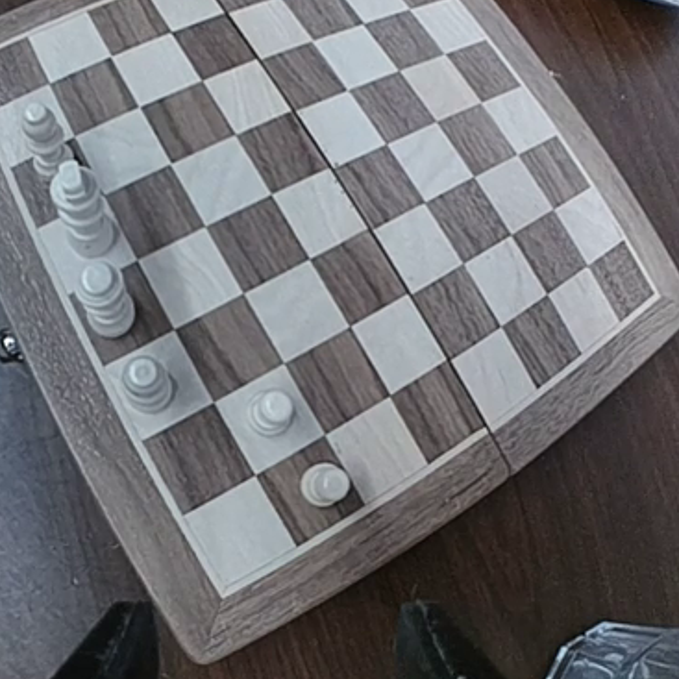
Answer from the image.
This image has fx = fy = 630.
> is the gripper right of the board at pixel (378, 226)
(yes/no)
No
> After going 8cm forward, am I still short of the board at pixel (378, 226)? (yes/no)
Yes
